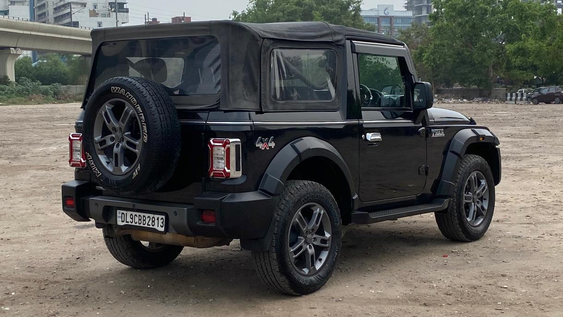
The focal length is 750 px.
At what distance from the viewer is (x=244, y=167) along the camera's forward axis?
5062mm

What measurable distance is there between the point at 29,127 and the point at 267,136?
22946 mm

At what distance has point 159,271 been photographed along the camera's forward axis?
6.46 m

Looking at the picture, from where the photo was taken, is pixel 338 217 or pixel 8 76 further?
pixel 8 76

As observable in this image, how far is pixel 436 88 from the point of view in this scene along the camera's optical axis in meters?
76.3

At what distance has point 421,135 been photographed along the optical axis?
6775 millimetres

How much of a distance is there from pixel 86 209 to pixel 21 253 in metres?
1.81

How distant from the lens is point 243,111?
203 inches

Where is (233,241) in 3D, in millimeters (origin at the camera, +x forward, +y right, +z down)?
(7638, -486, 842)

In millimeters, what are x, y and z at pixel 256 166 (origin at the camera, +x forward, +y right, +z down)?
(5117, -171, 52)

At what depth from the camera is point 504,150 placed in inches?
674

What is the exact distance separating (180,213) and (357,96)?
185 centimetres

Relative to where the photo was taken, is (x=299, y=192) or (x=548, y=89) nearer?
(x=299, y=192)

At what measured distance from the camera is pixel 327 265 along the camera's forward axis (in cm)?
567

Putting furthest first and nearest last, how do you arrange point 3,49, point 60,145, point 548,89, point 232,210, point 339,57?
point 3,49 > point 548,89 > point 60,145 > point 339,57 > point 232,210

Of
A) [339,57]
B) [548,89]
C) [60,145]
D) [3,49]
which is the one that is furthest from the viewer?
[3,49]

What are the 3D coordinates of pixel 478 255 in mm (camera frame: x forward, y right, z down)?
(6844, 1797, 881)

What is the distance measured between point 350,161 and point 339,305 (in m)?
1.20

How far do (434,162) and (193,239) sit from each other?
267 cm

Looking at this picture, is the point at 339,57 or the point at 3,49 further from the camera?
the point at 3,49

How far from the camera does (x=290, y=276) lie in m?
5.32

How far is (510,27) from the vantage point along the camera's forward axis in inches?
2630

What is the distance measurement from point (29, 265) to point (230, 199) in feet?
8.58
